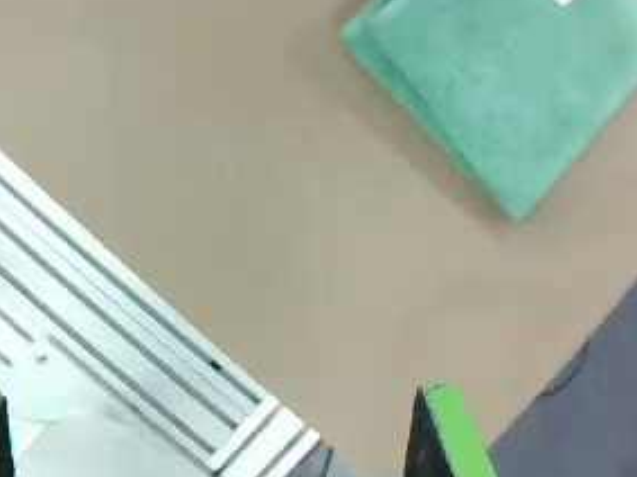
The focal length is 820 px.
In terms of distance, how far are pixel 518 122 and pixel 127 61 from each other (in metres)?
0.261

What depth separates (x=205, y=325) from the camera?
0.542 meters

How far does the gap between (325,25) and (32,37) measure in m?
0.199

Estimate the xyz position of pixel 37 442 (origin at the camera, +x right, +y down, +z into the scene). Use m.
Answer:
(-0.220, 0.166, 0.611)

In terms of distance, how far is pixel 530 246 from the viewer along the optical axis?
21.90 inches

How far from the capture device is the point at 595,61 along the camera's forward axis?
0.522 m

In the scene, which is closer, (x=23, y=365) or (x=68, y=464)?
(x=68, y=464)

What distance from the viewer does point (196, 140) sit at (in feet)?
1.743

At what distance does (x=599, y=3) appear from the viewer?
52.0 cm

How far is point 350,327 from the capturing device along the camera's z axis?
1.804 feet

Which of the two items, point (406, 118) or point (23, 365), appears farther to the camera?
point (23, 365)

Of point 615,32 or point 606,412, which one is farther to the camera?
point 606,412

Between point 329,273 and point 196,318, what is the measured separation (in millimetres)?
94

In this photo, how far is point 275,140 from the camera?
53.6cm

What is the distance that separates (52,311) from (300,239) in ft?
0.835

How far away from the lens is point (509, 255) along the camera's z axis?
556mm

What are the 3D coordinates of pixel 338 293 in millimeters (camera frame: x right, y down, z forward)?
(14, 37, 547)

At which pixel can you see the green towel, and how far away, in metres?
(509, 41), 0.514 metres
